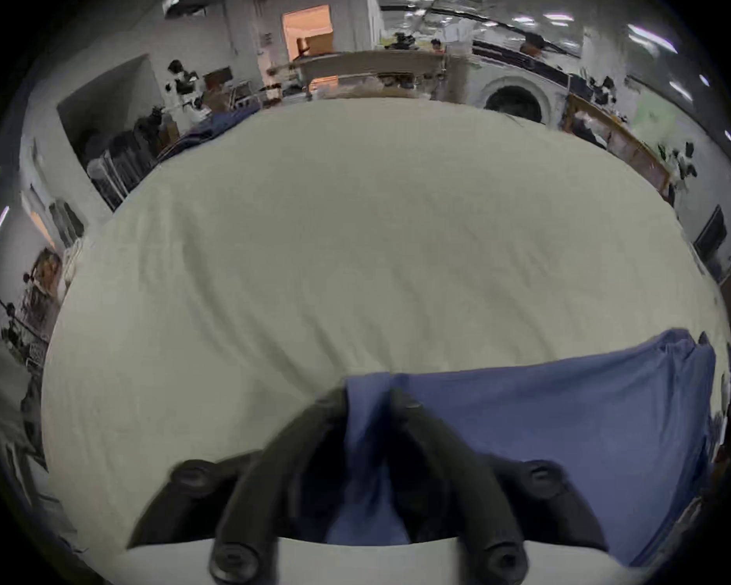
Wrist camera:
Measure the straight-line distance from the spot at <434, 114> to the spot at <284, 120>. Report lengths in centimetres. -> My estimate is 31.7 centimetres.
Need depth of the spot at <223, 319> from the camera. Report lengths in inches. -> Looks like 5.1 inches.
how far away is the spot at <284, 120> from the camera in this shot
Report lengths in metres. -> About 0.367 metres.
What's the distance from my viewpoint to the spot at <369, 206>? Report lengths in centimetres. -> Estimated at 17.8 centimetres.
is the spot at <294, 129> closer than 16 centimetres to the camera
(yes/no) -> no
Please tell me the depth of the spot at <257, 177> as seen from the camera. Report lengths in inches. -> Close to 8.8 inches.
